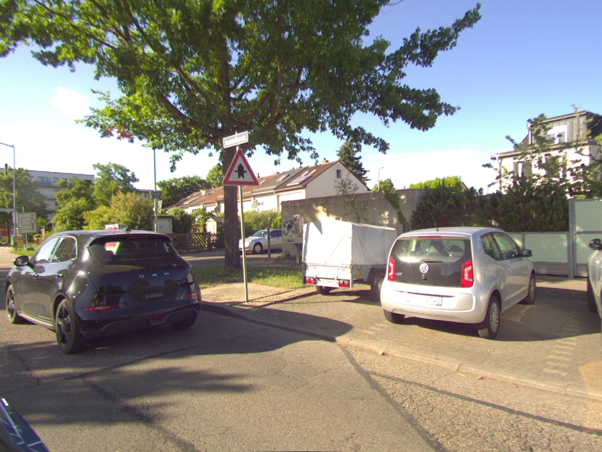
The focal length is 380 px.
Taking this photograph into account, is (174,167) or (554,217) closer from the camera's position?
(554,217)

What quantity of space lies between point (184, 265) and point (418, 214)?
8518mm

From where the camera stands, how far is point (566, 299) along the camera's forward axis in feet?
23.5

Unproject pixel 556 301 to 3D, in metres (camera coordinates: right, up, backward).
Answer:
(4.76, -1.37, -6.99)

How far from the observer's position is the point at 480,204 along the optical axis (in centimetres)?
1041

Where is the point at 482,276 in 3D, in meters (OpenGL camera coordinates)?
(2.38, -0.64, -4.93)

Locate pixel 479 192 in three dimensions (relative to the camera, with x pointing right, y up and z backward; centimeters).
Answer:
(493, 89, -1034)

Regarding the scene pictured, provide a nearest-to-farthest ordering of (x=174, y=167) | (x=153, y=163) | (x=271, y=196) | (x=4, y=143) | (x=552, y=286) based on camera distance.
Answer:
(x=552, y=286) → (x=174, y=167) → (x=153, y=163) → (x=4, y=143) → (x=271, y=196)

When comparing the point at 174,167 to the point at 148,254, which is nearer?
the point at 148,254

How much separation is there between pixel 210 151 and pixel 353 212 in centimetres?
520

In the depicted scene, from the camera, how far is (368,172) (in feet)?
213

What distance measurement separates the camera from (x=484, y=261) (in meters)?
4.92

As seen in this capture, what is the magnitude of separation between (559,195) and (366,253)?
17.7 feet

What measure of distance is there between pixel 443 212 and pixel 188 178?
7149 centimetres

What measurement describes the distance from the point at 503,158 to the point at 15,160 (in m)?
37.2

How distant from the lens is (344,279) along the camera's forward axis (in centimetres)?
710

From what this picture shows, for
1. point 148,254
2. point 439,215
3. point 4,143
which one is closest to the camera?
point 148,254

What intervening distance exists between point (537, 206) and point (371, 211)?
497 centimetres

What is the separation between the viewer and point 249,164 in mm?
7641

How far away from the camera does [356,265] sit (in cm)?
711

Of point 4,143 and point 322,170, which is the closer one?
point 4,143

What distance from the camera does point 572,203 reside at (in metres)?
8.80

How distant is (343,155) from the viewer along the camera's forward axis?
64313 millimetres
